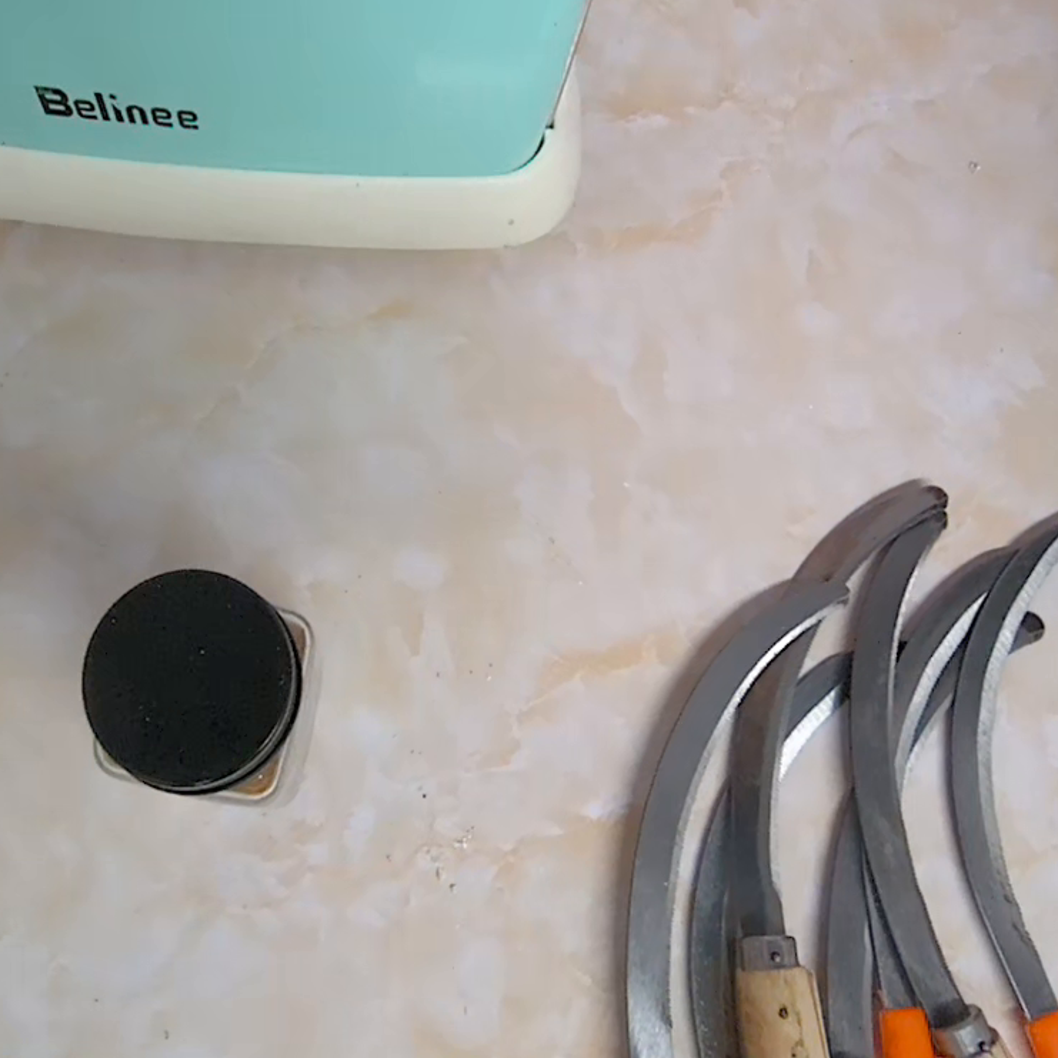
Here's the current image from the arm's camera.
Operator: Check whether the width of the black lid is under 17 mm.
Robot: Nope.
Operator: Along the viewing direction, how far away is the black lid in millimetres?
Robot: 192 mm.
